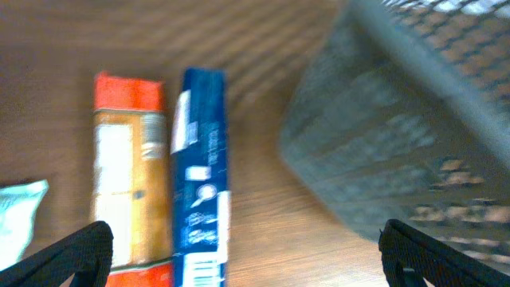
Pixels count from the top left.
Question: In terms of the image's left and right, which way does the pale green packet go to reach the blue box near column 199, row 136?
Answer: Right.

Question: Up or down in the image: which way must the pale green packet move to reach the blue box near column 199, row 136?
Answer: Up.

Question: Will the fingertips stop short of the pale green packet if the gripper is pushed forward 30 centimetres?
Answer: No.

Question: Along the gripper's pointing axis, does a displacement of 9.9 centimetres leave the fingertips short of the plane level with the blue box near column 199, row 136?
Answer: Yes.

